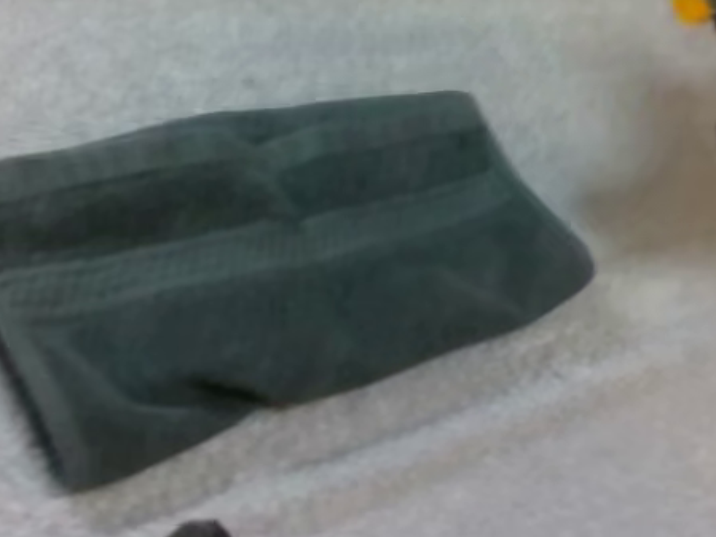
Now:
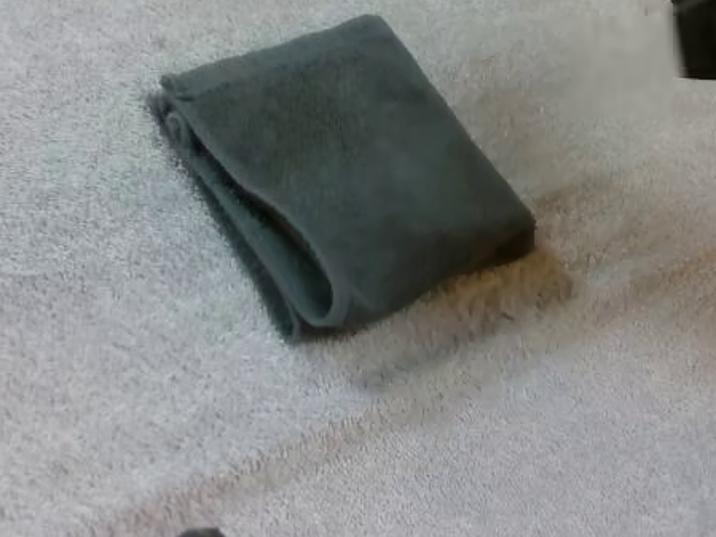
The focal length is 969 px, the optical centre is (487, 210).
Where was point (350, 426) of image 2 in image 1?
[397, 474]
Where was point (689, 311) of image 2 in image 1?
out of view
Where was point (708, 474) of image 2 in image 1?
out of view
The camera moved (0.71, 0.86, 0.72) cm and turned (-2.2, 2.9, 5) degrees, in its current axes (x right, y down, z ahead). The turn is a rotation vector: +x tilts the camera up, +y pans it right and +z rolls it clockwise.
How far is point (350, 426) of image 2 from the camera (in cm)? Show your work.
Same point in image 1: (397, 474)
Lens distortion: small
Without the rotation = (397, 474) rotated by (2.2, -2.9, -5) degrees = (370, 445)
Shift in x = 370 - 350 = 20 px
Pixels from centre = 370 - 487 = -117 px
Depth = (focal length · move right - pixels from centre · move ahead) / shift = (969 · 0.71 - (-117) · 0.72) / 20 = (687.99 - (-84.24)) / 20 = 772.23 / 20 = 38.6 cm
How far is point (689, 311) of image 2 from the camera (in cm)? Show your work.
Same point in image 1: out of view, so can't triangulate
Depth ≈ 52.0 cm
